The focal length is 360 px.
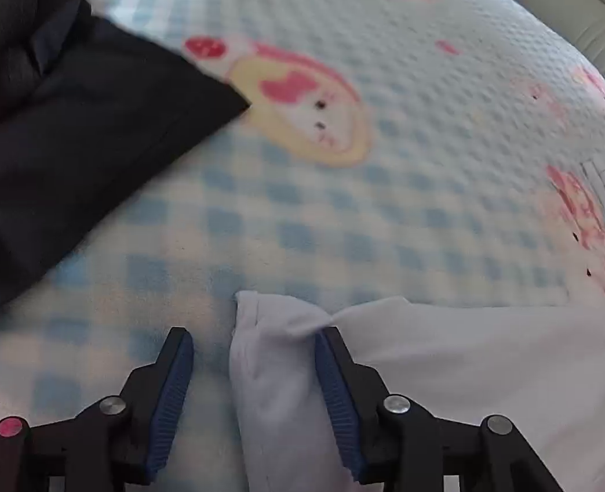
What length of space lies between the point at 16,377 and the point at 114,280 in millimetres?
51

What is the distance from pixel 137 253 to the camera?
0.401 ft

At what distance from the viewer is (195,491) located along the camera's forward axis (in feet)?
0.27

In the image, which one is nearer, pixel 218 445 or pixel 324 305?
pixel 218 445

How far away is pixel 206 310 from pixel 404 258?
0.334 feet

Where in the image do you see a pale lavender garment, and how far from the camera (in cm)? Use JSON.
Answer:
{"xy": [463, 383], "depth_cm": 14.2}

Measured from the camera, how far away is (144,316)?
0.11 m

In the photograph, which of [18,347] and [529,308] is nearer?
[18,347]

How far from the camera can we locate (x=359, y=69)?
0.908 feet

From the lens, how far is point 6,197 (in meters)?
0.10

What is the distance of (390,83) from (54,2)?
273mm

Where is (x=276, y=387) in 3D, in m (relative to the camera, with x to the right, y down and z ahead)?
(-0.008, 0.047, 0.112)

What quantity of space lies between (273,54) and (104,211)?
188 millimetres

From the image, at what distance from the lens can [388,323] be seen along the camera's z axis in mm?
143

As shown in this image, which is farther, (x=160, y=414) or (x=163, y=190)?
(x=163, y=190)

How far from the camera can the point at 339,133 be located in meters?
0.22

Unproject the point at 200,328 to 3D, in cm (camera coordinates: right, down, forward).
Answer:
(-3.5, 2.8, 11.7)

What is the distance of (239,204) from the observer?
154 mm
